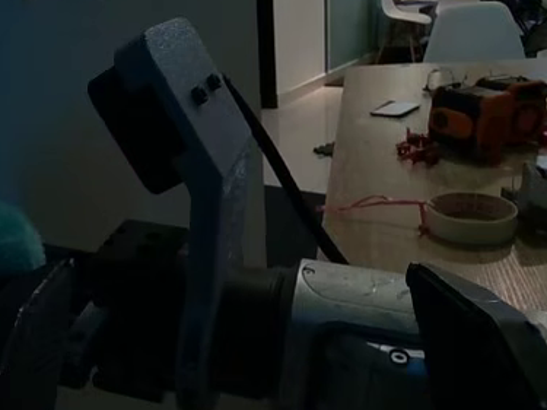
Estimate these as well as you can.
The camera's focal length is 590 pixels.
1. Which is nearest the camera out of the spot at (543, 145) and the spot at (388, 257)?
The spot at (388, 257) is in front.
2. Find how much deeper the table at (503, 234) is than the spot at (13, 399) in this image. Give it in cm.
Roughly 53.1 cm farther from the camera.
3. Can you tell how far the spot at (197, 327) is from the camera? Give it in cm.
Close to 17.6 cm.
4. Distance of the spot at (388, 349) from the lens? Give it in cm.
It's roughly 17.8 cm from the lens.
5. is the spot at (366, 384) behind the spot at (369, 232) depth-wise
No
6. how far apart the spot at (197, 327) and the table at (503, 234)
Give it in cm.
Around 49.2 cm, point to point.
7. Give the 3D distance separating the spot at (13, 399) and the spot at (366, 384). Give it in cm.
About 12.7 cm, straight-line.
